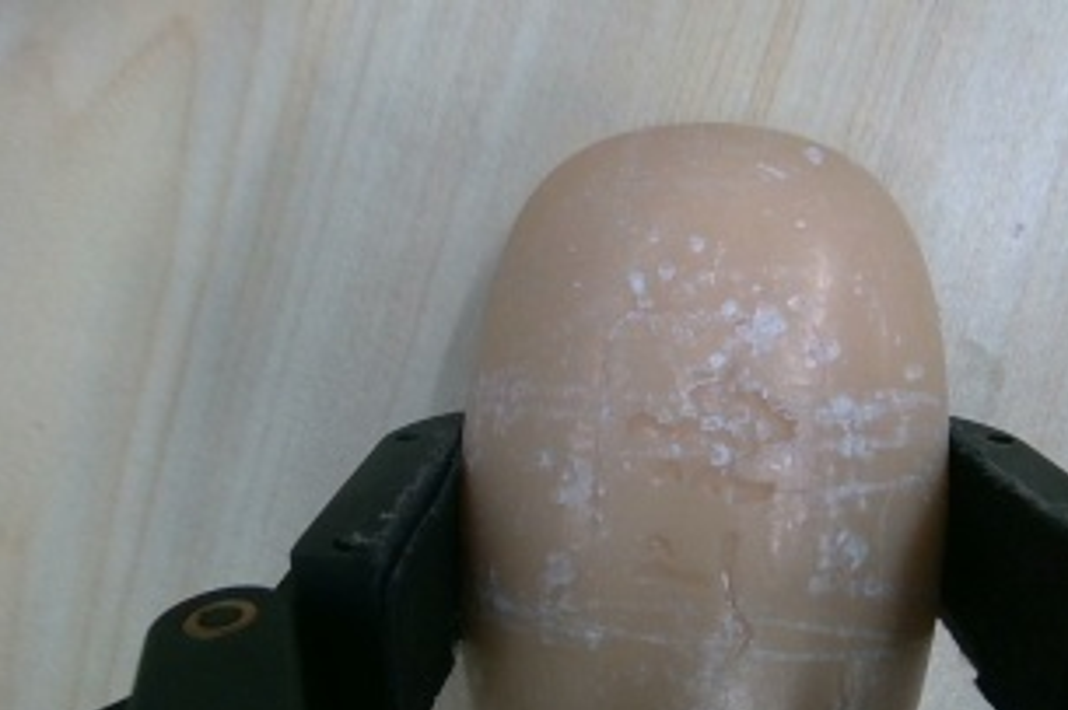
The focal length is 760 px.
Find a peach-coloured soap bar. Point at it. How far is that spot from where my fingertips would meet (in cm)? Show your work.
Where the fingertips would meet: at (691, 470), depth ~ 11.4 cm
Peach-coloured soap bar: at (702, 473), depth ~ 7.0 cm
Ahead = object depth - fingertip depth = 7.0 - 11.4 = -4.4 cm
Right of the fingertips ~ -0.3 cm
Down from the fingertips ~ -0.3 cm
Distance = sqrt(ahead**2 + right**2 + down**2) = sqrt((-4.4)**2 + (-0.3)**2 + (-0.3)**2) = 4.4 cm
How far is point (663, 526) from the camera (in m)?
0.070
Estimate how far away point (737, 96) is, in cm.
11.0
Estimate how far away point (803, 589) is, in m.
0.070
